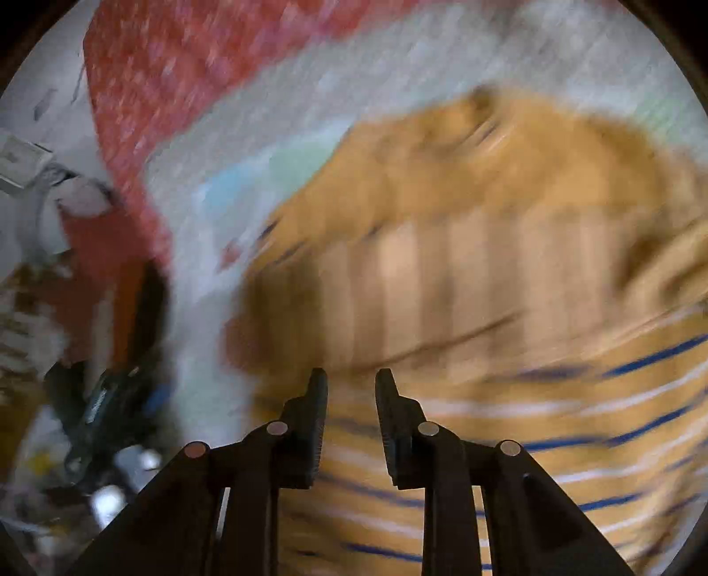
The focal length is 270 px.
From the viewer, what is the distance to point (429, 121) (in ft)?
0.565

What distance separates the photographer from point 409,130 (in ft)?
0.600

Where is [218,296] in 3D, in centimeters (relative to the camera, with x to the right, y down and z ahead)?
(-15.3, -0.9, 28.7)

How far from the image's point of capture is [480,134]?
0.149 meters

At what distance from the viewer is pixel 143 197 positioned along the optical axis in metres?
0.355

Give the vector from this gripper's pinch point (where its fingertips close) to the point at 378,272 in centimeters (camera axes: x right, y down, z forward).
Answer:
(1.5, -5.6, 3.9)

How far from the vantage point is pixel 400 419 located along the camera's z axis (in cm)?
8.5

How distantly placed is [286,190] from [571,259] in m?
0.265

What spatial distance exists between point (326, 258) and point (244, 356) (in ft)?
0.387

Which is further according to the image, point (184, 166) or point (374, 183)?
point (184, 166)

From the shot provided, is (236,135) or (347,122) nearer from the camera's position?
(347,122)

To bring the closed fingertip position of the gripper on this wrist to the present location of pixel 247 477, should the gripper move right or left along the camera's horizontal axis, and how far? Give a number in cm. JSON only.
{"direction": "left", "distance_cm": 2.7}

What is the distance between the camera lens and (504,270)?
0.127m

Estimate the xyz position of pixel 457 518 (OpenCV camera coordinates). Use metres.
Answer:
(0.024, 0.048, 0.044)

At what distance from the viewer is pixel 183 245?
0.391 metres

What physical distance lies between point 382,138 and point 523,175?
12.3 cm

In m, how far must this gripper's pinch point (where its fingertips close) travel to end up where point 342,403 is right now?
0.050

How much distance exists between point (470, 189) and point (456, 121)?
0.218 feet

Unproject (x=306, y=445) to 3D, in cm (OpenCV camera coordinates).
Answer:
(-1.4, 4.2, 7.3)

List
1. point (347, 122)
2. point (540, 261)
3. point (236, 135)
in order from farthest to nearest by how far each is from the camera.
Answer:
point (236, 135), point (347, 122), point (540, 261)

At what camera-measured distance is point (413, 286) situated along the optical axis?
0.507 ft

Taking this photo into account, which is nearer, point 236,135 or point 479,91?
point 479,91

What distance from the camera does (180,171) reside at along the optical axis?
13.00 inches

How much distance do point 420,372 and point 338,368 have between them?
5.6cm

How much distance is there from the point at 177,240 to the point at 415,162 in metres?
0.413

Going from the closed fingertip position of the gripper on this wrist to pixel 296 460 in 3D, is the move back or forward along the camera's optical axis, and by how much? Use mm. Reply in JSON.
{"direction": "back", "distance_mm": 61}

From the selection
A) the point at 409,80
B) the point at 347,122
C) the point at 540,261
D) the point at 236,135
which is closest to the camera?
the point at 540,261
